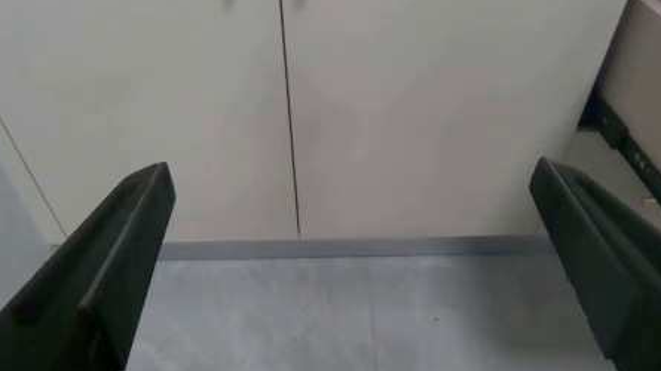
For the surface at x=562, y=25 versus the surface at x=597, y=129, the deeper object is the surface at x=597, y=129.
From the viewpoint of this photo, the cabinet doors at x=296, y=73 is 0.637 m away.
The distance between the lens and the surface at x=493, y=367 is 0.799 m.
In camera coordinates, the surface at x=183, y=211 has a depth of 0.795 m.
The straight-line distance between the surface at x=499, y=318 and the cabinet doors at x=296, y=73 is 0.570 m.
Seen from the camera, the surface at x=499, y=318 lies at a depth of 0.866 m.
The surface at x=296, y=92 is at a depth of 0.656 m.
From the viewpoint of this photo, the surface at x=260, y=328 is 0.862 m away.
